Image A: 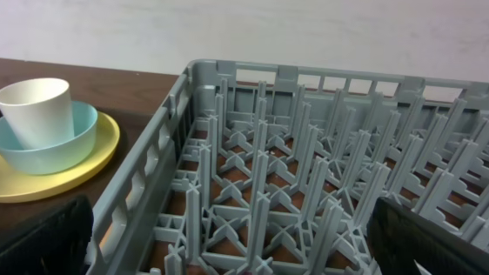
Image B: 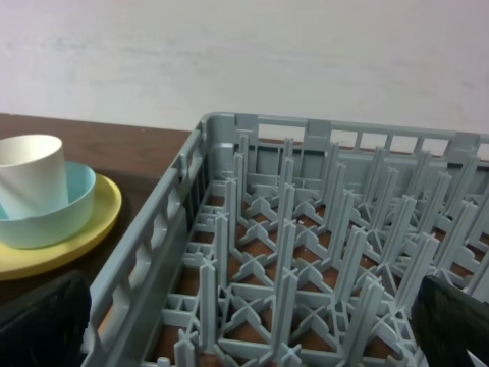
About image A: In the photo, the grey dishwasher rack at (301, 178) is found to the right of the gripper.
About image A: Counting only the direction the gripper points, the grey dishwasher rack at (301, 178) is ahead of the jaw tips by 19.6 cm.
